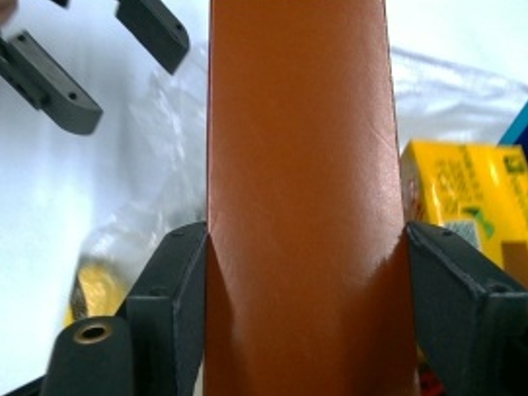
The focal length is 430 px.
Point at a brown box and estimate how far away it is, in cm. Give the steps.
Position in the image: (301, 186)
Endpoints: (209, 225), (402, 225)
Size in the image = 402 - 209 = 193 px
Actual size ~ 4.3 cm
Depth = focal length * actual size / size in the image = 430 * 4.3 / 193 = 9.6 cm
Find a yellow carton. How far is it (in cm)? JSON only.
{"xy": [484, 219], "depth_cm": 12.7}
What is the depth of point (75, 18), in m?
0.303
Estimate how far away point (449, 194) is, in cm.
13.1
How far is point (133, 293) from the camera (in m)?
0.069
